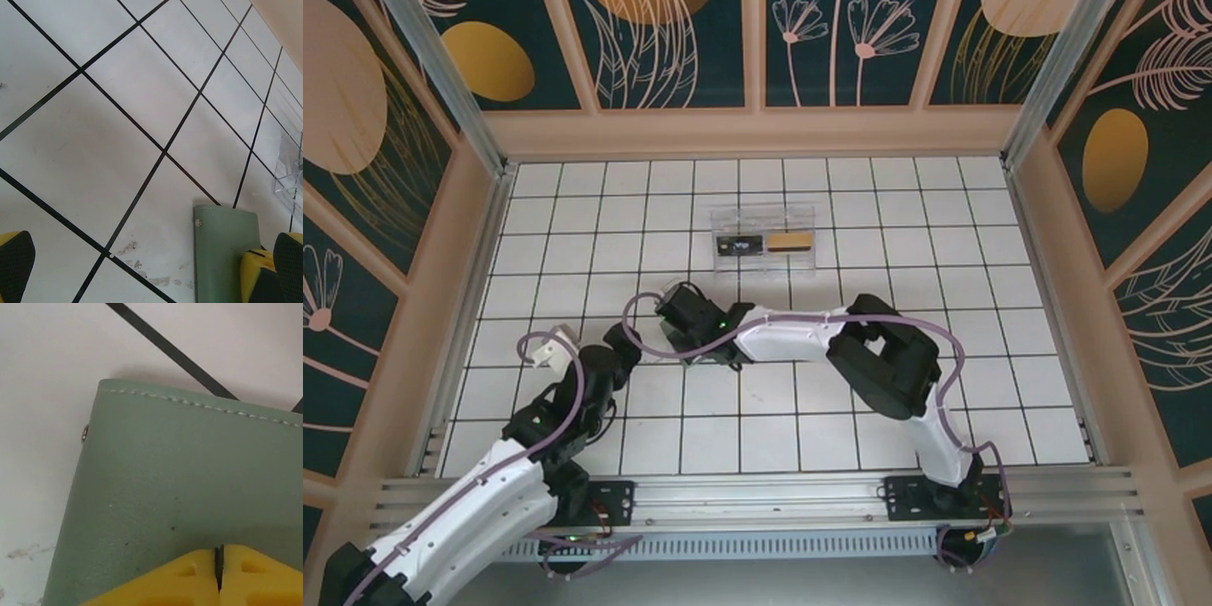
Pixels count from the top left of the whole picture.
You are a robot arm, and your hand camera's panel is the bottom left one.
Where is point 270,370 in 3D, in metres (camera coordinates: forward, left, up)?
(0.121, -0.037, 0.027)

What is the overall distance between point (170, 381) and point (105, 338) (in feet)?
0.08

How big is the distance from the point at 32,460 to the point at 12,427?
0.038 feet

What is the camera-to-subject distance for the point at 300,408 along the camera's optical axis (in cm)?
11.9

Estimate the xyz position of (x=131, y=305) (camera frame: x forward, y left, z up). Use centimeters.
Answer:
(12.7, 0.7, 4.8)

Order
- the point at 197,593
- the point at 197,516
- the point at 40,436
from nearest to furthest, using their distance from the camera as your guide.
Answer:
the point at 197,593
the point at 197,516
the point at 40,436

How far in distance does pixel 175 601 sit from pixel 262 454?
0.05 metres

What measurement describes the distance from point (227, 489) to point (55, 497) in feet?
0.17

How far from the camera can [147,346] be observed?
0.411 ft

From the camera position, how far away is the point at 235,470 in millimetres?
104

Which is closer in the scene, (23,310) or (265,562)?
(265,562)

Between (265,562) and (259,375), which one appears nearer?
(265,562)

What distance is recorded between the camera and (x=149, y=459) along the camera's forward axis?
0.11 metres

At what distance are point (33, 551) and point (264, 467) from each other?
2.70 inches

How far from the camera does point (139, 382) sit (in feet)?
0.37

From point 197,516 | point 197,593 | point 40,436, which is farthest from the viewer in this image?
point 40,436

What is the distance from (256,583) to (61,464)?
70mm

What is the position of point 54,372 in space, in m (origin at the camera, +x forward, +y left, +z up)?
(0.126, 0.029, 0.025)

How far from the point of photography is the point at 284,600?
70mm

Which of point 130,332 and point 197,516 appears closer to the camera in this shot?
point 197,516

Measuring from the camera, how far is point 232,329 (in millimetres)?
124

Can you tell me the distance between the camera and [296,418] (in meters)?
0.10

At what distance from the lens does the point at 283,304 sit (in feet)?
0.41
